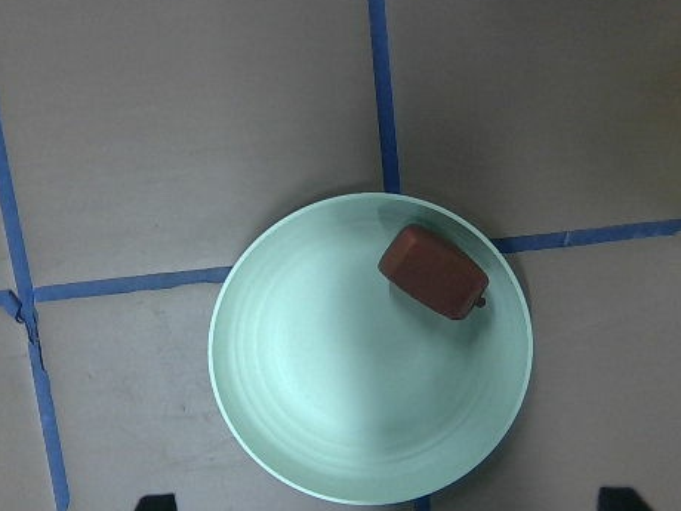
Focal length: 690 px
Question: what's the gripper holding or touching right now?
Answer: nothing

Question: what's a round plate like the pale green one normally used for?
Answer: it's normally used for serving or holding food.

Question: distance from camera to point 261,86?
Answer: 41.9 centimetres

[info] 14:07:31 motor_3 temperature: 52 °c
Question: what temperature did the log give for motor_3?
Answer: the log gave 52 °c for motor_3.

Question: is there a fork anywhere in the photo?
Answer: no

